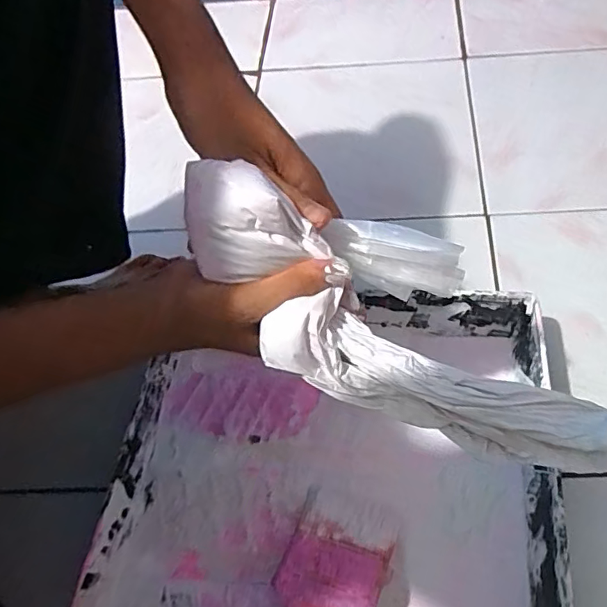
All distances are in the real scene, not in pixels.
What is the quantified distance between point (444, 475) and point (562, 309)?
21.9 cm

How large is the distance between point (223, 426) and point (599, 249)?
0.43 metres

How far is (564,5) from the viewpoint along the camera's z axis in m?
0.76

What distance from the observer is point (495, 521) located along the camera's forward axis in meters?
0.39

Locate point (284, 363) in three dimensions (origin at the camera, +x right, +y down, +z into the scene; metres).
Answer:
(-0.008, 0.035, 0.296)

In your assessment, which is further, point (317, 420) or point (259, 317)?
point (317, 420)

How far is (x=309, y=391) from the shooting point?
1.565ft

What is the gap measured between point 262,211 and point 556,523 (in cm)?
29.2

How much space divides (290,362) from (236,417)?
199 millimetres

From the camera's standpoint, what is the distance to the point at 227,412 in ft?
1.57

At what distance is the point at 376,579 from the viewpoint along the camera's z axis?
0.36 meters

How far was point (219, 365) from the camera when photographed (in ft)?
1.68

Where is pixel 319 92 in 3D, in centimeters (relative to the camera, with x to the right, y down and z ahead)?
(2.9, -28.7, 73.6)

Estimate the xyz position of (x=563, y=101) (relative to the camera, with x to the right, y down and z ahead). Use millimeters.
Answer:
(344, -264, 649)

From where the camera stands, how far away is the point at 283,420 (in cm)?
46.7

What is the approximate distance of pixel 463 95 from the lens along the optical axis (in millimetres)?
696

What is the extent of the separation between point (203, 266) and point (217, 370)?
214 millimetres

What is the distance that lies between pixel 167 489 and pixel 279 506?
0.09m

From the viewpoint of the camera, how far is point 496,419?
0.796 ft
